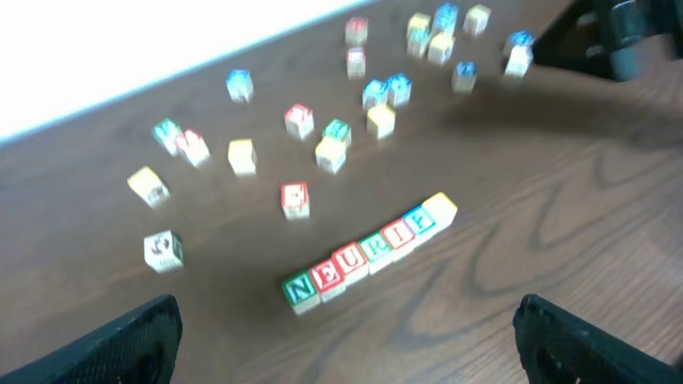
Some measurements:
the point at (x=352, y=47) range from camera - 62.8 cm
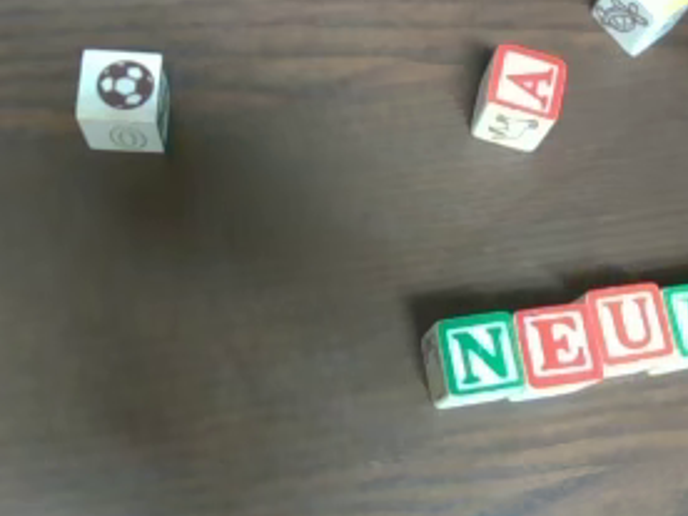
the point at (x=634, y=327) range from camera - 30.3 cm
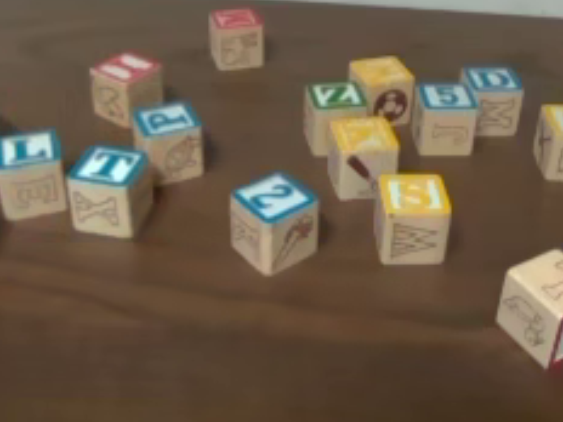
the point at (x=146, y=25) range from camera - 56.2 cm
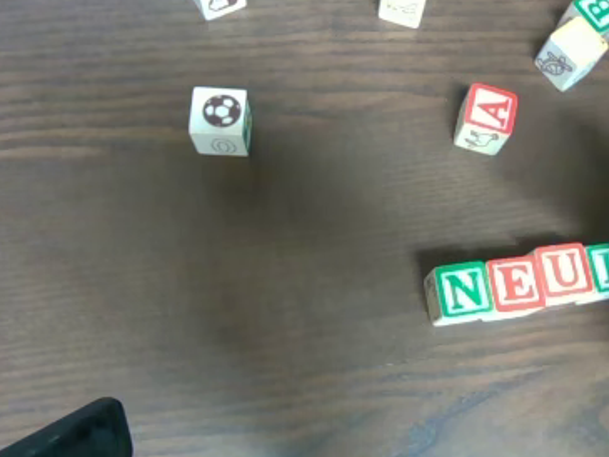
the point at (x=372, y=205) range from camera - 33.3 cm
